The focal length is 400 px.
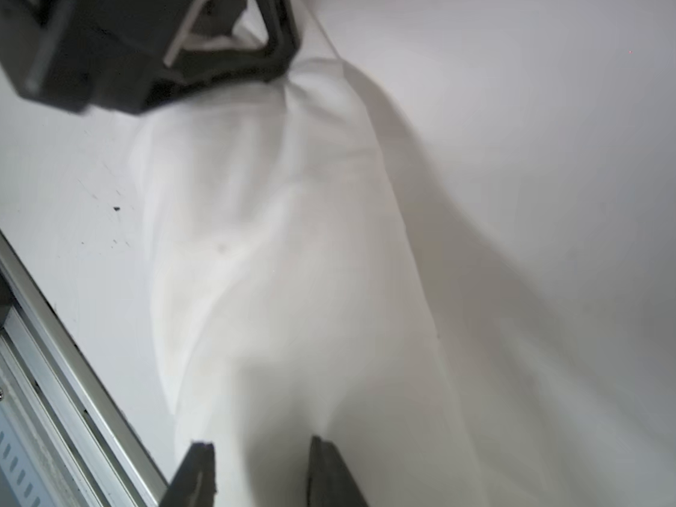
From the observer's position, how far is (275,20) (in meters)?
0.14

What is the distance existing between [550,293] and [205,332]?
11.3 centimetres

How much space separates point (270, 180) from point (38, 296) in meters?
0.21

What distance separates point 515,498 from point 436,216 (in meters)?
0.10

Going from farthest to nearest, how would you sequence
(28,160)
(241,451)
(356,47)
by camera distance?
(28,160)
(356,47)
(241,451)

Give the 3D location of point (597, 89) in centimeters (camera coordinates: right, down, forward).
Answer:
(7.5, -4.6, 13.9)

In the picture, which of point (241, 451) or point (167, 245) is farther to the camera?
point (167, 245)

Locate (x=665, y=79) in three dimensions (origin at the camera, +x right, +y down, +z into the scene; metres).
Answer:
(0.089, -0.046, 0.135)

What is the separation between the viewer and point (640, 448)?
15.0 centimetres

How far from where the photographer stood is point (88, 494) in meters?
0.24

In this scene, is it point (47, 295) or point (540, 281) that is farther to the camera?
point (47, 295)

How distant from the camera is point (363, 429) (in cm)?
11.1

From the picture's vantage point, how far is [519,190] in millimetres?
149

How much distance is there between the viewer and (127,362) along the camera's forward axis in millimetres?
216

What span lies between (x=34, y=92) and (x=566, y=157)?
0.15m

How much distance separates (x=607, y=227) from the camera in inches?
5.66

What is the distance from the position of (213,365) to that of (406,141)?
10.0 centimetres

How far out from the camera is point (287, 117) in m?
0.15

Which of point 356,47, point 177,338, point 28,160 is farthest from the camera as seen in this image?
point 28,160

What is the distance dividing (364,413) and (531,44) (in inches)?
4.65

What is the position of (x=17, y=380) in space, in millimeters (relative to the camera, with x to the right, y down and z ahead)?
(-231, 87, 254)

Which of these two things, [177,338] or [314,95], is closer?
[177,338]

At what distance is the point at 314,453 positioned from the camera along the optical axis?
3.69 inches
